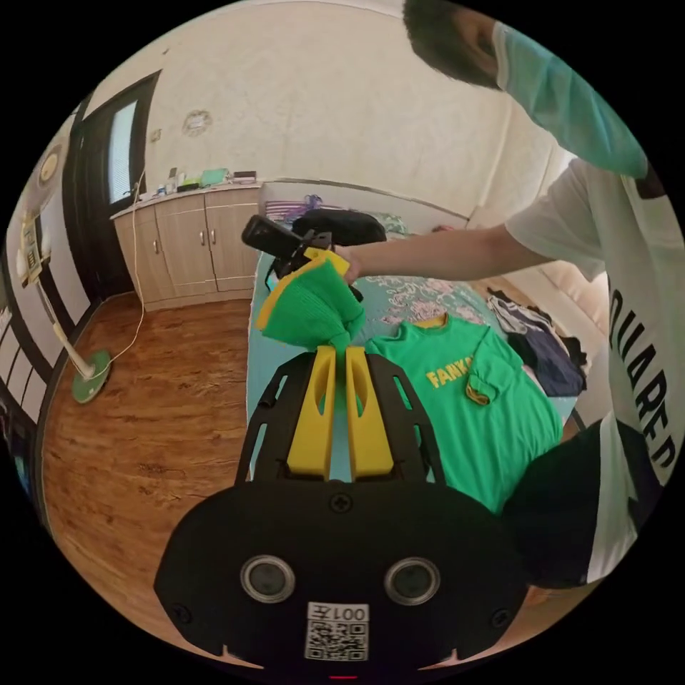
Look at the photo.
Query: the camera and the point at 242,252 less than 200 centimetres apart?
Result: yes
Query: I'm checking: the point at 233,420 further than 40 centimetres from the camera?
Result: yes
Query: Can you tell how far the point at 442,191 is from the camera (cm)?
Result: 151.9 centimetres
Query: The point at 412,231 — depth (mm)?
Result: 1767 millimetres
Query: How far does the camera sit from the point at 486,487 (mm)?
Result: 288 millimetres
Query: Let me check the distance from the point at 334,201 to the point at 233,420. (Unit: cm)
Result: 171.1 centimetres
